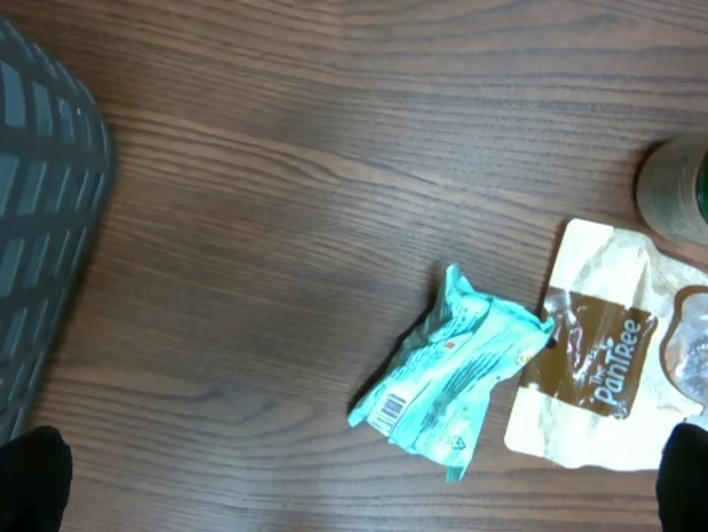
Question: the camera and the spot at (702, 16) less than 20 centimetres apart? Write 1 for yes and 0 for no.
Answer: 0

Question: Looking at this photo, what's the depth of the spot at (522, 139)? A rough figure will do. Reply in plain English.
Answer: Maybe 33 centimetres.

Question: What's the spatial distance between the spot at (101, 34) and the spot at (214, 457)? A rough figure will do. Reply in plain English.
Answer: Somewhere around 28 centimetres.

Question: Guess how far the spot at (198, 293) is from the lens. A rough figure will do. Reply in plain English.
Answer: Around 33 centimetres.

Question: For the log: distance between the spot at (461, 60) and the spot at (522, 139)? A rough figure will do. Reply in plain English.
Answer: That's roughly 6 centimetres.

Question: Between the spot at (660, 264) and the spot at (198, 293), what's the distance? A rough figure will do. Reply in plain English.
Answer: It's about 30 centimetres.

